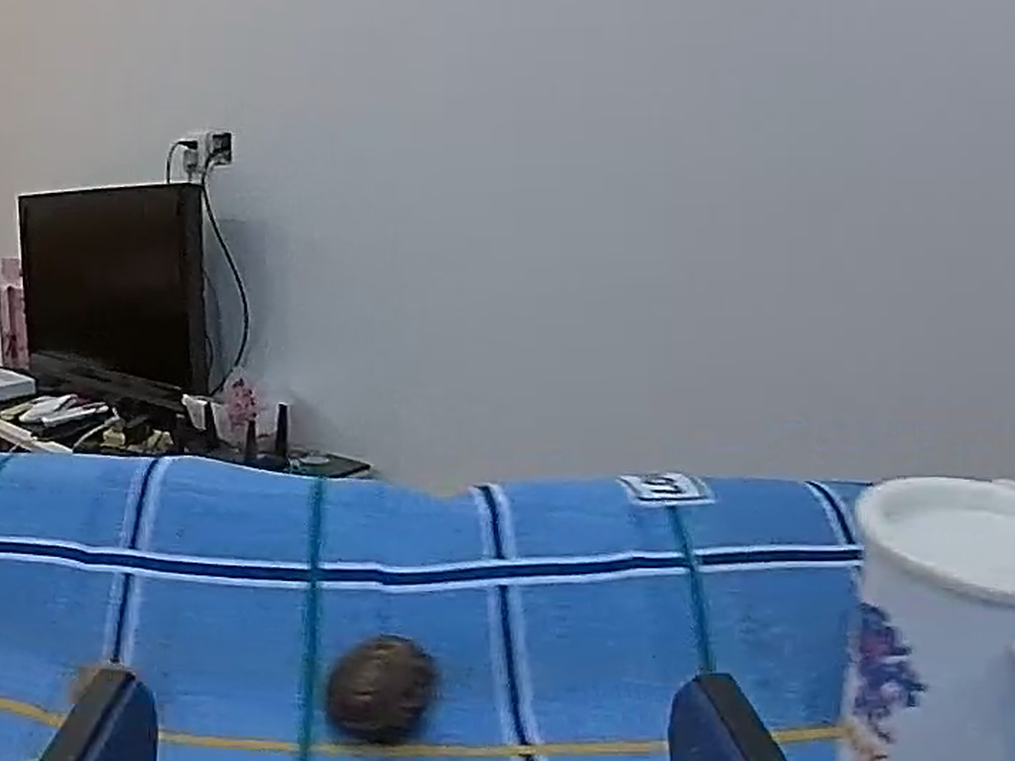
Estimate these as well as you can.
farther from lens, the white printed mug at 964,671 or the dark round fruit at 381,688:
the dark round fruit
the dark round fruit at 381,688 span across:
0.041 meters
